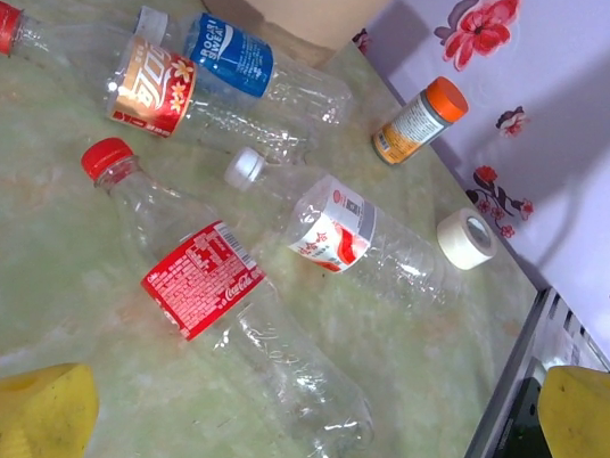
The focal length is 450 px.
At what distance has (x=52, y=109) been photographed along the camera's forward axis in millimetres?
311

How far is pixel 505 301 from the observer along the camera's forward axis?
0.56 meters

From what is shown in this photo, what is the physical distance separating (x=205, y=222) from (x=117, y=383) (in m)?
0.10

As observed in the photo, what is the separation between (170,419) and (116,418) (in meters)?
0.03

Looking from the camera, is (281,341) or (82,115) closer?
(281,341)

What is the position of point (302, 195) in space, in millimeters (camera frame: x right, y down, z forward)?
(-2, -27, 354)

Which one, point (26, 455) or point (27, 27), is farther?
point (27, 27)

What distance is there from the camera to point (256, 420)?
28.9 cm

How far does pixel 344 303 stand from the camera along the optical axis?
389 millimetres

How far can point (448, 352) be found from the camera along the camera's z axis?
443mm

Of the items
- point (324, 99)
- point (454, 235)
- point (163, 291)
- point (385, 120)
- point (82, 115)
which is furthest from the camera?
point (385, 120)

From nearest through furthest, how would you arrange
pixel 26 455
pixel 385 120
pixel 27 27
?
1. pixel 26 455
2. pixel 27 27
3. pixel 385 120

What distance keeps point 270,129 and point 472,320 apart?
31.3 cm

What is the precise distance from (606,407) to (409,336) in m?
0.36

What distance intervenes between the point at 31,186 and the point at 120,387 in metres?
0.14

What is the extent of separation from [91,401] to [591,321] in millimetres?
735

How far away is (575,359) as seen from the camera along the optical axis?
549mm

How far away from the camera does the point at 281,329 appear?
269 millimetres

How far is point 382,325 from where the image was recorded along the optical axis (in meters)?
0.41

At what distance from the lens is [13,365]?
22.8 cm

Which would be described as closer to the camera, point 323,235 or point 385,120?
point 323,235

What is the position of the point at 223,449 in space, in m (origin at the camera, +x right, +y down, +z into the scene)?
(-0.048, 0.131, 0.269)

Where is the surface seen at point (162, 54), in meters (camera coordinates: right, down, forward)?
(-0.100, -0.123, 0.312)
